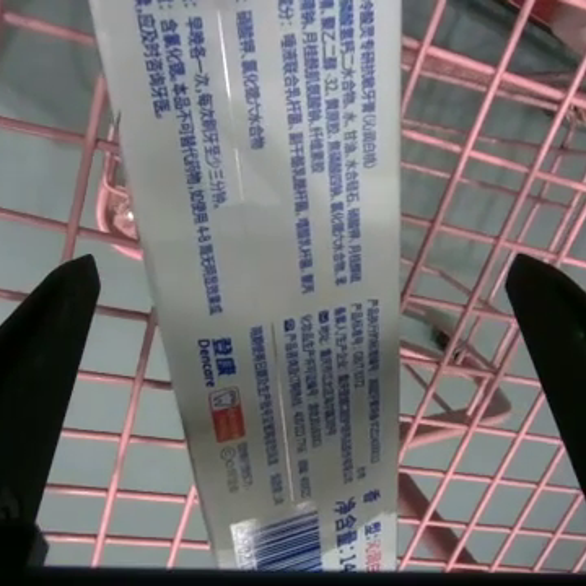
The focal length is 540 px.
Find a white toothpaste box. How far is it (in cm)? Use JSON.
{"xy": [254, 82], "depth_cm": 7.4}
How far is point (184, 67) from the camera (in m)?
0.071
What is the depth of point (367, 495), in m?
0.116
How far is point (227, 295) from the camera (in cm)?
8.6
